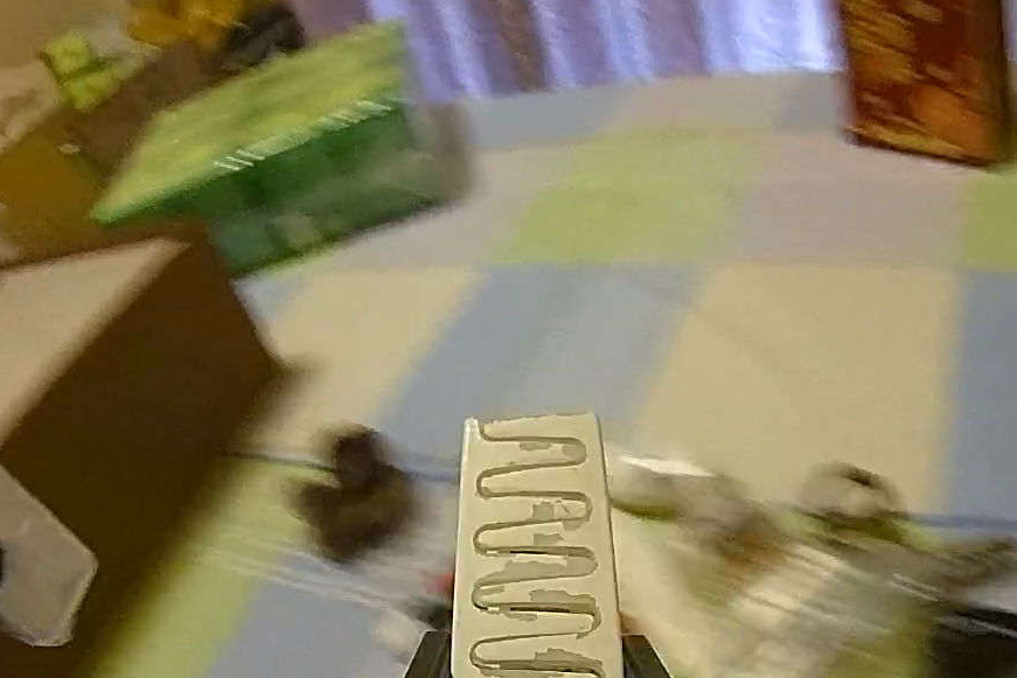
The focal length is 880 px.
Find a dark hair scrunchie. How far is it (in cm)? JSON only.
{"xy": [352, 503], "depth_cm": 39.6}
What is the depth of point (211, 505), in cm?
47.3
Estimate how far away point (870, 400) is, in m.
0.386
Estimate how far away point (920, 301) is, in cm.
42.3
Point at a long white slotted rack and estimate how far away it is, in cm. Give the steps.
Location: (538, 633)
Endpoints: (451, 655), (621, 649)
Span in pixels = sqrt((621 - 451)**2 + (655 - 649)**2) = 170 px
Real span ~ 2.5 cm
Distance = focal length * real span / span in pixels = 880 * 2.5 / 170 = 12.9 cm
